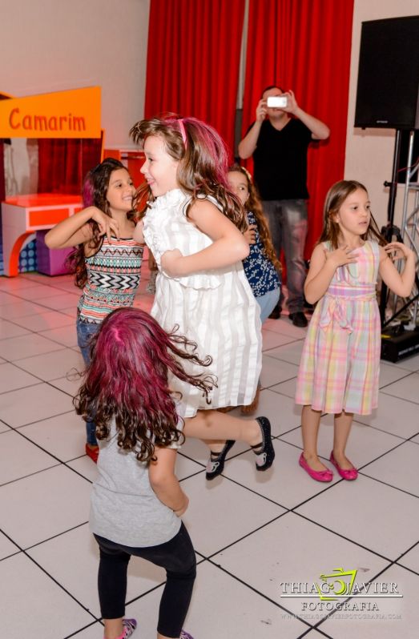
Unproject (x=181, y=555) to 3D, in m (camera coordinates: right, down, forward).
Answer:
(-0.06, 0.50, 1.38)

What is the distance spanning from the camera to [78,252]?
7.80 feet

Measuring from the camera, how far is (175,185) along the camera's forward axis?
1.76 m

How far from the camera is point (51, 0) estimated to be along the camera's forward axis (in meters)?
5.61

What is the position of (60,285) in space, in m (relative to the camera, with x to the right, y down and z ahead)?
(-1.21, -0.28, 5.24)

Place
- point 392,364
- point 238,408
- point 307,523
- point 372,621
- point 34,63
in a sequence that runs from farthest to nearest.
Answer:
point 34,63
point 392,364
point 238,408
point 307,523
point 372,621

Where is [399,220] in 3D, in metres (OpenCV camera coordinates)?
(1.30, -0.68, 4.44)

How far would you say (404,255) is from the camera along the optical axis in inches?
86.8

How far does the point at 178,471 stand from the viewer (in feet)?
7.77

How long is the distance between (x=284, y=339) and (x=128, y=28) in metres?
3.84

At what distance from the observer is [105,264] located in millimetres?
2273

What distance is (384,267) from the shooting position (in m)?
2.24

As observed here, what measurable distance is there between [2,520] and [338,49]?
393 cm

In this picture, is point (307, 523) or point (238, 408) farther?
point (238, 408)

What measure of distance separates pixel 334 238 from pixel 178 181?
2.40ft

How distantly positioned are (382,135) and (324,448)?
265 centimetres

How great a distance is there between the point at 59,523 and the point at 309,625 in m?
0.83

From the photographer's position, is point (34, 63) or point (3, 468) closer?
point (3, 468)

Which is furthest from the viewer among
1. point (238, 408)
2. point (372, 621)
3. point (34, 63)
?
point (34, 63)

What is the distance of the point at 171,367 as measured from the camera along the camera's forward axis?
1354mm

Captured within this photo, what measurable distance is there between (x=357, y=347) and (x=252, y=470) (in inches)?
23.8

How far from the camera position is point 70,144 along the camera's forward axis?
558cm

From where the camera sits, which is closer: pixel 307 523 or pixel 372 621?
pixel 372 621
